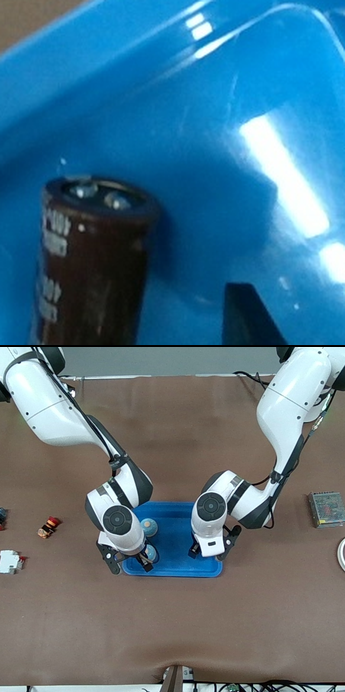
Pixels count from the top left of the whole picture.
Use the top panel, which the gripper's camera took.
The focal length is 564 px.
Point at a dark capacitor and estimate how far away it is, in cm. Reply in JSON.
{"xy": [86, 312], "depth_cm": 12.6}
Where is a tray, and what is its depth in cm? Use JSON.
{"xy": [60, 60], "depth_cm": 11.6}
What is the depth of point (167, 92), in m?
0.147
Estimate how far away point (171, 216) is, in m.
0.153
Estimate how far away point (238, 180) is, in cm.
15.0
